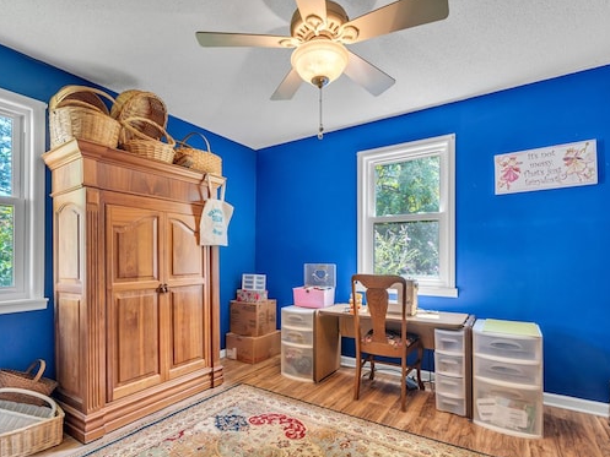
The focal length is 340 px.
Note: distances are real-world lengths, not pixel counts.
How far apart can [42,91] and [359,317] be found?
2.82 metres

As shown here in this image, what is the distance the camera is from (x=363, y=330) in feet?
9.72

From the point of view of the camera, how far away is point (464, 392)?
2.29 metres

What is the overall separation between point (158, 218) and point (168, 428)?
1.40 meters

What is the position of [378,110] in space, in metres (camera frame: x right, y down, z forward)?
(0.69, -1.09, 3.12)

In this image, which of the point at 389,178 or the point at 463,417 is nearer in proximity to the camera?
the point at 463,417

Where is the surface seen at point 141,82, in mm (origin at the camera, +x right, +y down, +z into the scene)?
(-1252, -1120, 2633)

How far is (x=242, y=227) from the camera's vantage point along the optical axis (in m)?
3.99

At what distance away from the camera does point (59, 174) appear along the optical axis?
224 cm

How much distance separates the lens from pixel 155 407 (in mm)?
2338

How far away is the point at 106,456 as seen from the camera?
6.02ft

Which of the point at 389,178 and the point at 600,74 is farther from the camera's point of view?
the point at 389,178

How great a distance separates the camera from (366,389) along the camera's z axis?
2.78 m

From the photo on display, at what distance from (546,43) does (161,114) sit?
268 cm

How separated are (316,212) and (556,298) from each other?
2.26 metres

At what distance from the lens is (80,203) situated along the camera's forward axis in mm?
2092

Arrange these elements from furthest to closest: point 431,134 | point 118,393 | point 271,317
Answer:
point 271,317, point 431,134, point 118,393

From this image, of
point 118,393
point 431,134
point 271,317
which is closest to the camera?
point 118,393

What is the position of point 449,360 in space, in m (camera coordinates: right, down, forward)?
(1.04, 0.96, 2.37)

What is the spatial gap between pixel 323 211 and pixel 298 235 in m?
0.41

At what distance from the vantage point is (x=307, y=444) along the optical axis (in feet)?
6.36

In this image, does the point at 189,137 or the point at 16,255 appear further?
the point at 189,137

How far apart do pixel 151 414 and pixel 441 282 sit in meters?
2.49
